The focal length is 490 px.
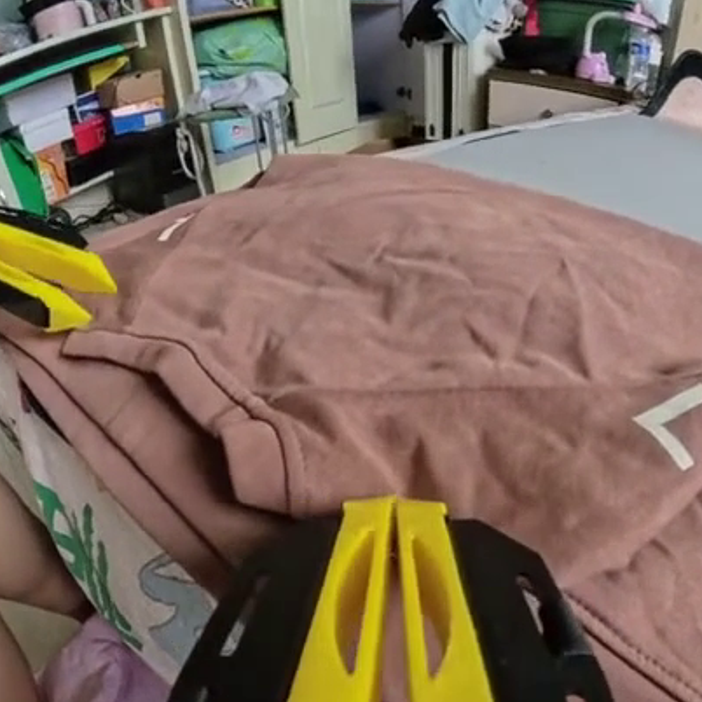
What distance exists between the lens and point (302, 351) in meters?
0.268

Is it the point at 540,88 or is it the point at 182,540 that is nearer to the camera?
the point at 182,540

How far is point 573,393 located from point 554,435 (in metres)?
0.030

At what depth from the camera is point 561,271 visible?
298mm

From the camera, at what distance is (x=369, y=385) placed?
9.38 inches

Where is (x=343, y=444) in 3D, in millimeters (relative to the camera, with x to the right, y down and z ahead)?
(-4, 38, 205)

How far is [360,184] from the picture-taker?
1.478 feet

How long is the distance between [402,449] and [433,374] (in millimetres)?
48

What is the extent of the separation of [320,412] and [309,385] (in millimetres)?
27

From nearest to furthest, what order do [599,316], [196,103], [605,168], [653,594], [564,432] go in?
1. [653,594]
2. [564,432]
3. [599,316]
4. [605,168]
5. [196,103]

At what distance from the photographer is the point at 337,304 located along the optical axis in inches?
11.77

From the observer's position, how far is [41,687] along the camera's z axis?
1.447ft

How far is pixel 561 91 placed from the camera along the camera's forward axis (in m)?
1.724

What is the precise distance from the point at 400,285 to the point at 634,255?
6.75 inches

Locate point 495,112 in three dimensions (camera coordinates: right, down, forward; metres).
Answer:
(0.556, -1.018, 1.959)

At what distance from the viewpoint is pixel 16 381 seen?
368 mm

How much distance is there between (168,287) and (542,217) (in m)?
0.280

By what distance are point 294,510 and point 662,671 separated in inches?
5.86

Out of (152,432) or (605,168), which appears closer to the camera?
(152,432)

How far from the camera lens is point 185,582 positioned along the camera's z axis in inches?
8.88

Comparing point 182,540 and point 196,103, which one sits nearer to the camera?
point 182,540

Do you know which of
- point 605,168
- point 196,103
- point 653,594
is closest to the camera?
point 653,594

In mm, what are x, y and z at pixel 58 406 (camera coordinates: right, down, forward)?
(-185, 24, 287)
